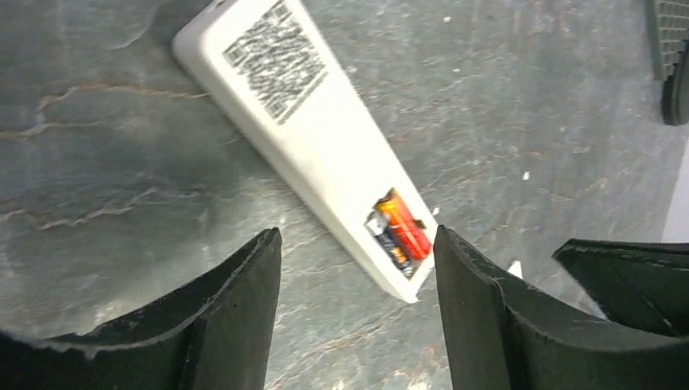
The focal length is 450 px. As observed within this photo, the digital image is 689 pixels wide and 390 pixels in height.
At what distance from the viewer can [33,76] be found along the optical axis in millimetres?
114

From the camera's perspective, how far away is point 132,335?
7.0 centimetres

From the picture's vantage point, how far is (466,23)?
22.1 cm

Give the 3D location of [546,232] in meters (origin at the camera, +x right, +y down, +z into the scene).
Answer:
(0.157, 0.029, 0.343)

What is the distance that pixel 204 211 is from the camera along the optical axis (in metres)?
0.15

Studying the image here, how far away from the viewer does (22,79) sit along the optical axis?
112mm

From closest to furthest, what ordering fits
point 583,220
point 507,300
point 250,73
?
1. point 507,300
2. point 250,73
3. point 583,220

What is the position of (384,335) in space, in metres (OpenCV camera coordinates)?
(0.021, 0.072, 0.234)

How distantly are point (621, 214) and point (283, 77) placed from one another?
460 millimetres

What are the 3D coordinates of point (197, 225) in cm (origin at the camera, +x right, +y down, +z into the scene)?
(-4.9, 1.0, 15.2)

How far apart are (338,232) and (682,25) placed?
18.18 inches

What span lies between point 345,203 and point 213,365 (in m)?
0.09

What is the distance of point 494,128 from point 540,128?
0.06m

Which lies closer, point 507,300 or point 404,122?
point 507,300

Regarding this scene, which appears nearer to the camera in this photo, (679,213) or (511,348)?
(511,348)

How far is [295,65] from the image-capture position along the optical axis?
137mm

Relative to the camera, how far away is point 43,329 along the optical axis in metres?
0.13

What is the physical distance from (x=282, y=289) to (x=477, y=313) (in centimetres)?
10.2

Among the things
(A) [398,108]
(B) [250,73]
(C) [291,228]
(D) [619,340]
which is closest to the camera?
(D) [619,340]

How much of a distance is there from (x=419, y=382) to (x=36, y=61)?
0.803 ft

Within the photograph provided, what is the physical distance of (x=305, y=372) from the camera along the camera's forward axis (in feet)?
0.66

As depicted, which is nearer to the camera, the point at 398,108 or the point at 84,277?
the point at 84,277

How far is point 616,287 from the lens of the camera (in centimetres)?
26.5
